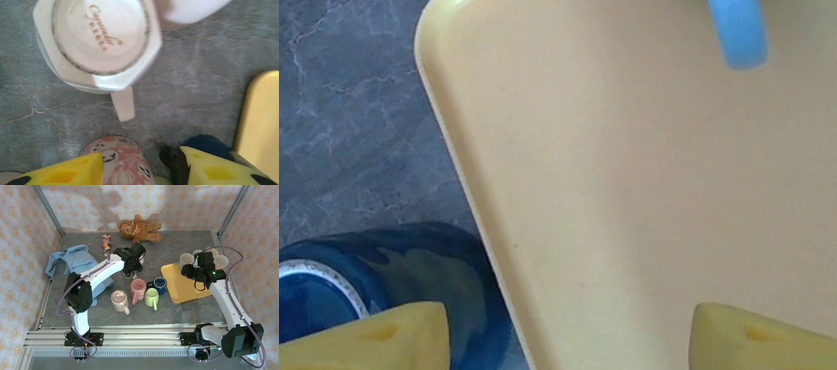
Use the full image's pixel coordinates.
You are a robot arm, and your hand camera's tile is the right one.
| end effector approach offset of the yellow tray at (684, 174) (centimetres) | 15.0 |
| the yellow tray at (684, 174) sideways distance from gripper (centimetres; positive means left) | -5.0 |
